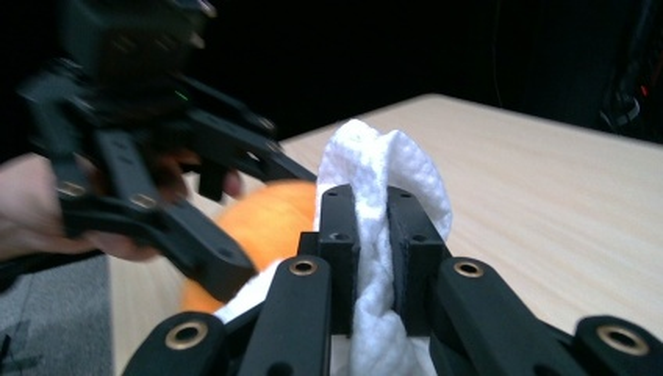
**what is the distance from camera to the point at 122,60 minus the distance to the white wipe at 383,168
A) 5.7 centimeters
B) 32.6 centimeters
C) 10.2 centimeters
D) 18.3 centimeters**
A

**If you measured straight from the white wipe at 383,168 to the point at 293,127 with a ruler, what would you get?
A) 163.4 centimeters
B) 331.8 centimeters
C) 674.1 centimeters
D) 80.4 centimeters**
D

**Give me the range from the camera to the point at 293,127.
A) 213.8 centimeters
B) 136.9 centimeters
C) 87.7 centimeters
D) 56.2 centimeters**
C

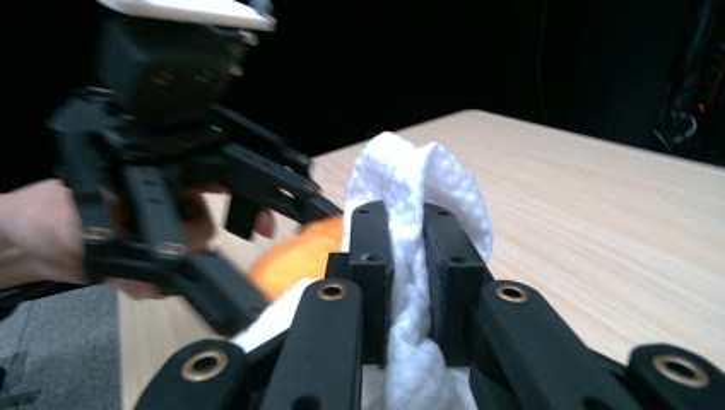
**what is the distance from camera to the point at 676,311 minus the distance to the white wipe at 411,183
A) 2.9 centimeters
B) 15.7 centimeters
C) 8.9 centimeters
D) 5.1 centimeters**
B

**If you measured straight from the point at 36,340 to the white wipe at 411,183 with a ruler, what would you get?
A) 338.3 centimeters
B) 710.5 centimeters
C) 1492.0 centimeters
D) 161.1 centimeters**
D

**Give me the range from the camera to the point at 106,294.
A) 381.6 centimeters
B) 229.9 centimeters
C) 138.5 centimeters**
C

